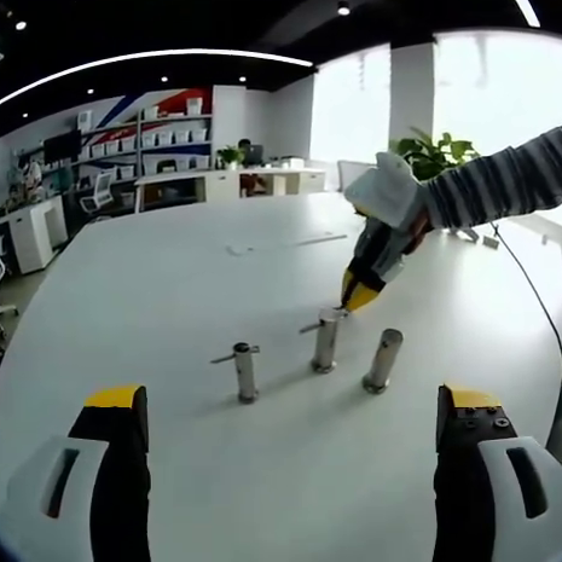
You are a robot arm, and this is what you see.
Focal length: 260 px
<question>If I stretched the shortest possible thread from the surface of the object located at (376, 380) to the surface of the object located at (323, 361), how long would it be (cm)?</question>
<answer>3.1</answer>
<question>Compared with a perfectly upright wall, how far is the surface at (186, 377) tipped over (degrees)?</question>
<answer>90</answer>
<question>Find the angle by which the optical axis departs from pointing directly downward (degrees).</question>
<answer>62</answer>
